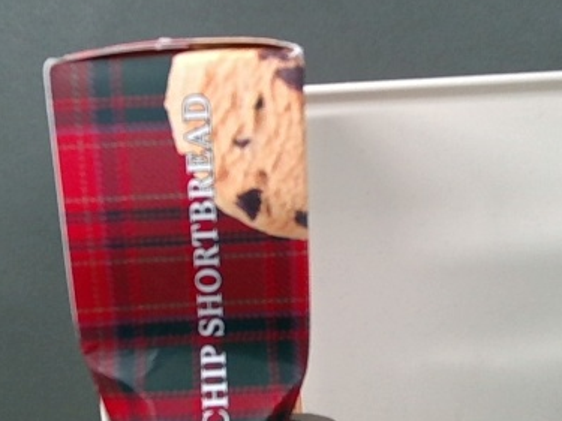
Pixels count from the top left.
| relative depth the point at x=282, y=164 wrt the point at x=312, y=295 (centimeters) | -15.3 |
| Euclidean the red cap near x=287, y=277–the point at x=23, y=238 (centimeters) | Not in view |
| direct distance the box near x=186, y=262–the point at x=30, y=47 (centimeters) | 18.1 |
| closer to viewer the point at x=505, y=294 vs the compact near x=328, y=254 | Not in the image |
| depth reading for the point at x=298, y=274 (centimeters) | 9.2 |
